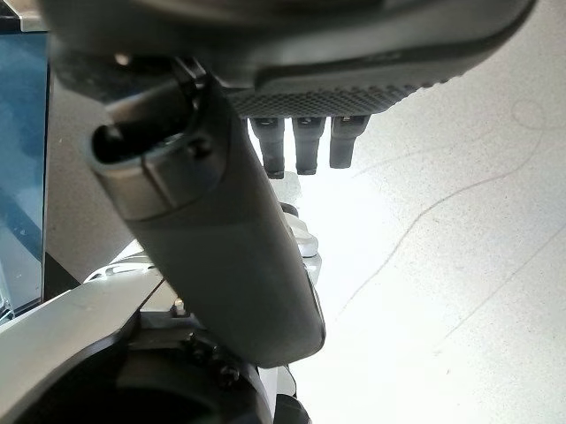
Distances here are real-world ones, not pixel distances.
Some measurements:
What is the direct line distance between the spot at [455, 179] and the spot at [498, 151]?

The segment joining the spot at [455, 179] and the spot at [498, 151] has a length of 11 cm.

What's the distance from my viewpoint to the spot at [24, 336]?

In this image, the depth of the spot at [24, 336] is roughly 9 cm.

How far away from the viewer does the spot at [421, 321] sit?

The spot at [421, 321] sits 70 cm from the camera.

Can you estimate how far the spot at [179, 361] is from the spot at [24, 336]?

As the crow flies, the spot at [24, 336] to the spot at [179, 361] is 5 cm.

